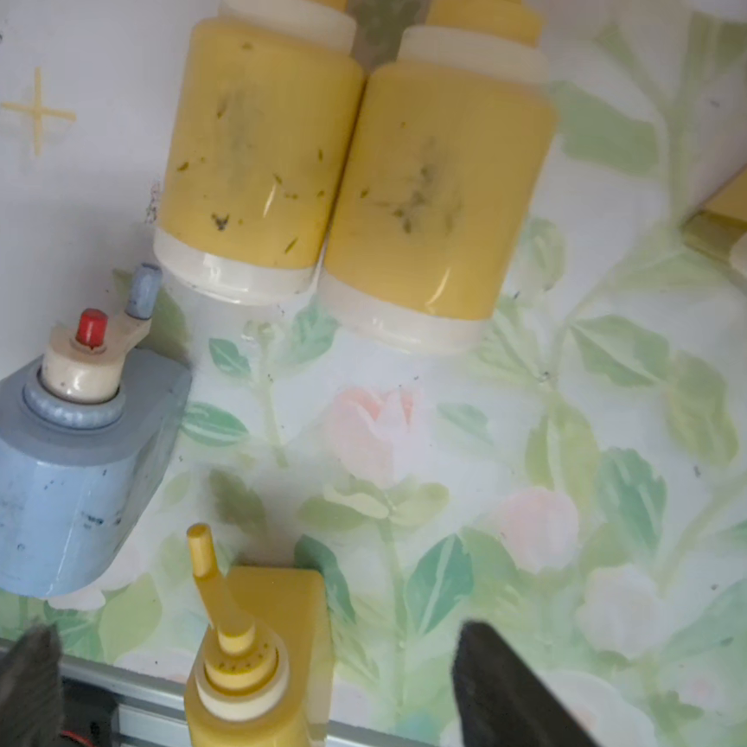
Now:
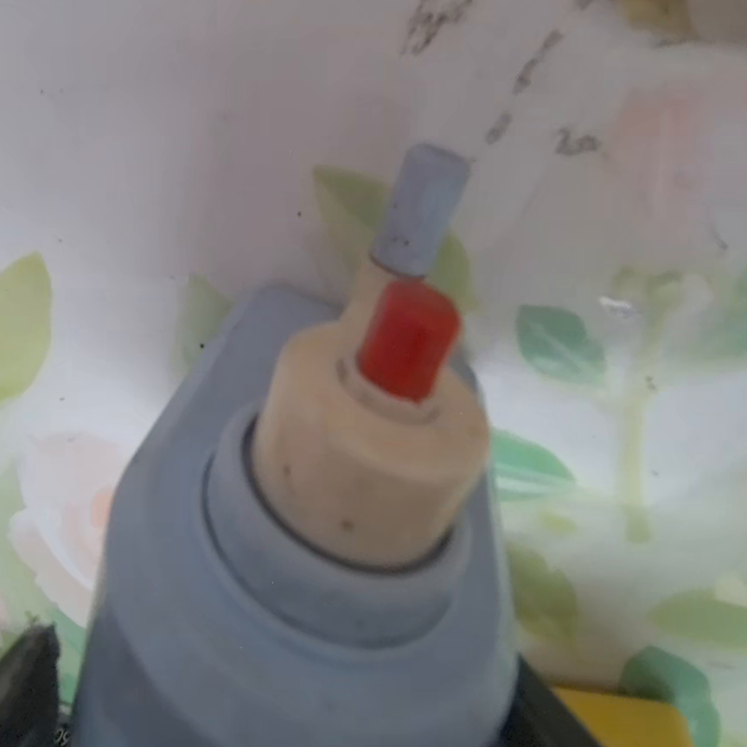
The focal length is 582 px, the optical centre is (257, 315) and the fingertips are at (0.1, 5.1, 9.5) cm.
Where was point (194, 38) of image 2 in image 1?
[57, 208]
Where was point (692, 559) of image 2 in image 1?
[309, 476]
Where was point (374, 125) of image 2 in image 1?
[136, 251]
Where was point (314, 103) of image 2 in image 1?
[109, 240]
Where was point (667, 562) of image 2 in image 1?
[299, 479]
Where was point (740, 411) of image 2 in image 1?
[309, 392]
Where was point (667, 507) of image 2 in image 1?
[292, 446]
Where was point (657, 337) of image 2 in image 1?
[267, 354]
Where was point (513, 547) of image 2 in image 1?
[227, 476]
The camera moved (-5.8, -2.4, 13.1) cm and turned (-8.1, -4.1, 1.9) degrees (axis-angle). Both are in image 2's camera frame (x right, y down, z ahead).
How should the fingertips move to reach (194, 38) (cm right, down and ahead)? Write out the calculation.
Match in image 1: (57, 208)
Lens distortion: small
Without the rotation = (57, 208) rotated by (8.1, 4.1, -1.9) degrees = (92, 130)
Disparity in x = 92 - 194 = -102 px
Pixels from centre = 92 - 257 = -165 px
Depth = (focal length * move right - pixels from centre * move ahead) / disparity = (582 * (-5.8) - (-165) * 13.1) / (-102) = (-3375.6 - (-2161.5)) / (-102) = -1214.1 / (-102) = 11.9 cm
Right of the camera ≈ -1.3 cm
Down from the camera ≈ -5.3 cm
Offset = (right, down, depth) - fingertips = (-1.3, -5.3, 11.9) - (0.1, 5.1, 9.5) = (-1.4, -10.4, 2.4) cm
Between the fingers? no
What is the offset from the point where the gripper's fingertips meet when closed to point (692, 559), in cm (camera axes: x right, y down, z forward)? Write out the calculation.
Match in image 1: (309, 476)
Lens distortion: small
Without the rotation = (309, 476) rotated by (8.1, 4.1, -1.9) degrees = (353, 389)
Disparity in x = 353 - 692 = -339 px
Pixels from centre = 353 - 257 = 96 px
Depth = (focal length * move right - pixels from centre * move ahead) / disparity = (582 * (-5.8) - 96 * 13.1) / (-339) = (-3375.6 - 1257.6) / (-339) = -4633.2 / (-339) = 13.7 cm
Right of the camera ≈ 10.3 cm
Down from the camera ≈ 5.4 cm
Offset = (right, down, depth) - fingertips = (10.3, 5.4, 13.7) - (0.1, 5.1, 9.5) = (10.2, 0.3, 4.2) cm
Between the fingers? no
